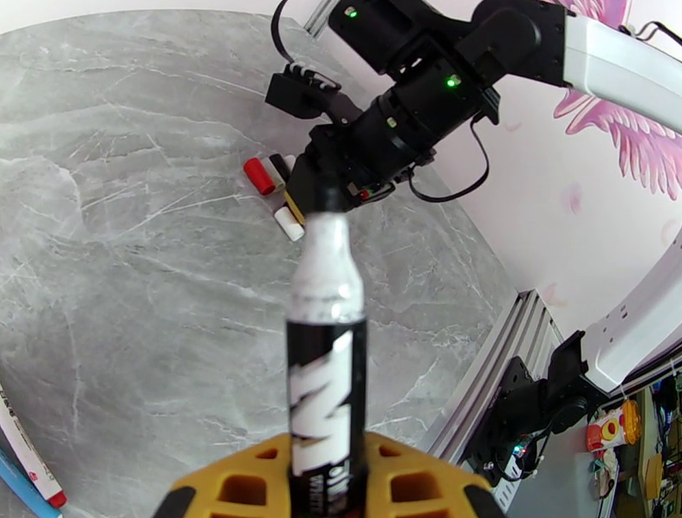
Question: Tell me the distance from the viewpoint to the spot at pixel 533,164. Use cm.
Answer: 56.2 cm

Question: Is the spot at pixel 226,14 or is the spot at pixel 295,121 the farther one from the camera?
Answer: The spot at pixel 226,14

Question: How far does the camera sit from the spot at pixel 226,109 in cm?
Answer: 38.5 cm

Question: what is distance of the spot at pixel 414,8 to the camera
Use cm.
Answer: 20.0 cm

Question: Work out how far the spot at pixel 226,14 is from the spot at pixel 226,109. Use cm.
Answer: 31.0 cm

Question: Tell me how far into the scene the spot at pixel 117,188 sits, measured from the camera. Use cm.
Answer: 26.1 cm

